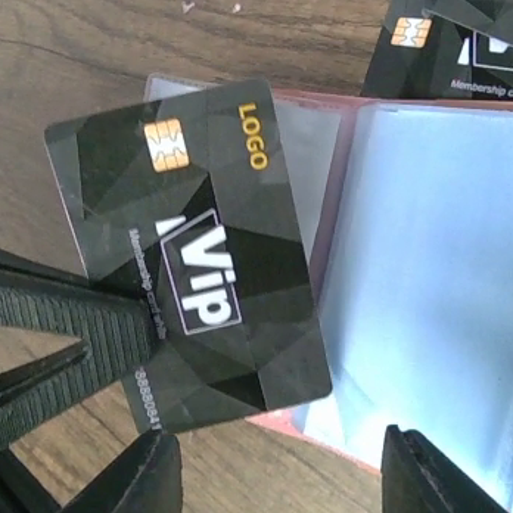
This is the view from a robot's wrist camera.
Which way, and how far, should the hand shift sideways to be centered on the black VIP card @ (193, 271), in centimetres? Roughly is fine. Probably 2cm left.
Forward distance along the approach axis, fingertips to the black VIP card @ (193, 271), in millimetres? Approximately 54mm.
